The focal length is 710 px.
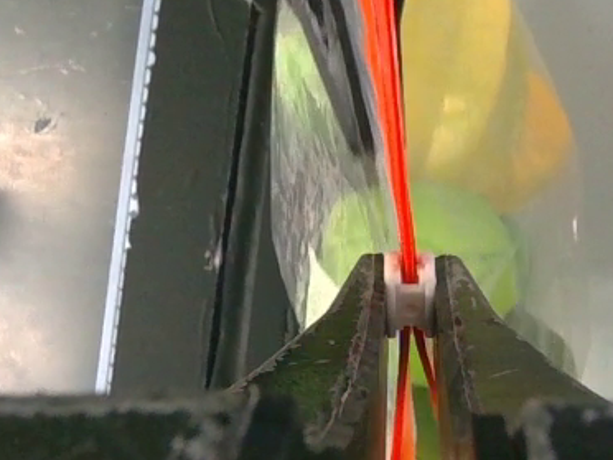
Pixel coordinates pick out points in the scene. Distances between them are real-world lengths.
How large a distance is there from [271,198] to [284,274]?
0.145 feet

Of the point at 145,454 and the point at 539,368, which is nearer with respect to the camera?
the point at 145,454

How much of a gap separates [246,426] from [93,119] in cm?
43.5

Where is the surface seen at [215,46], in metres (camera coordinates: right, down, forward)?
(-0.052, -0.107, 0.422)

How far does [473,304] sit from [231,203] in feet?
1.046

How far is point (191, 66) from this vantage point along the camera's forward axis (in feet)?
1.398

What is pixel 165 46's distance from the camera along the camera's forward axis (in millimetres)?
431

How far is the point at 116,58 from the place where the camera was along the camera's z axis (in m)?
0.441

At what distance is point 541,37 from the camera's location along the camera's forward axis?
1.222 ft

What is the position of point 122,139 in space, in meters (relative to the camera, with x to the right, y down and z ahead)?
(-0.107, -0.055, 0.440)

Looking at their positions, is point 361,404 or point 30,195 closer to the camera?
point 361,404

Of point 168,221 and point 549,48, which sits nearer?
point 549,48

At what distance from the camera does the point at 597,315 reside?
0.365 metres

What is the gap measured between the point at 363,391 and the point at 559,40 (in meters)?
0.340

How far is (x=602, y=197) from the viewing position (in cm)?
36.4

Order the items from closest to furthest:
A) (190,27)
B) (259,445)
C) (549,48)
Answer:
(259,445)
(549,48)
(190,27)

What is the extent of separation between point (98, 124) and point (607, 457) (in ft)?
1.446

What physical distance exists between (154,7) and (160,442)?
1.416 ft

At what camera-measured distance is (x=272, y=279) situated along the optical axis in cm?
41.4

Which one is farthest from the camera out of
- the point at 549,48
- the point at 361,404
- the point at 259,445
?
the point at 549,48

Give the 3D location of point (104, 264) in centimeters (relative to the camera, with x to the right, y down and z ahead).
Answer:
(-11.7, 2.0, 44.4)

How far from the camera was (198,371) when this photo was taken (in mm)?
425

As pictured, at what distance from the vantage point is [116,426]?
0.119 ft
